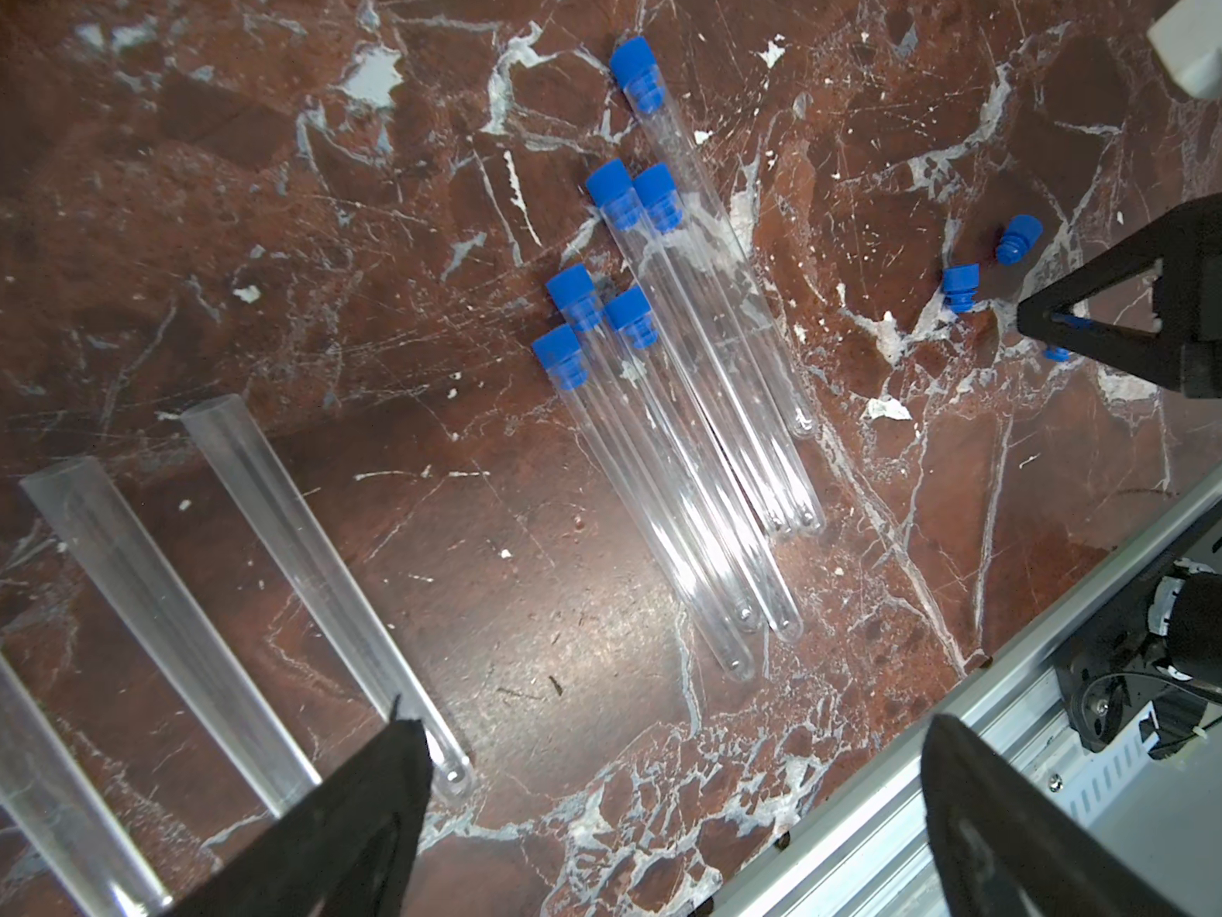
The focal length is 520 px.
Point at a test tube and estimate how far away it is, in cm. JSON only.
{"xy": [222, 427], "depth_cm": 16.3}
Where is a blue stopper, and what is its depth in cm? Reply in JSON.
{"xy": [655, 188], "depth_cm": 19.6}
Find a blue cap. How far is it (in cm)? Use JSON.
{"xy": [609, 185], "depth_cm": 19.0}
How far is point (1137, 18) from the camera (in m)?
0.307
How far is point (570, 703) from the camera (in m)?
0.209
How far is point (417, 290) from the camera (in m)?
0.181
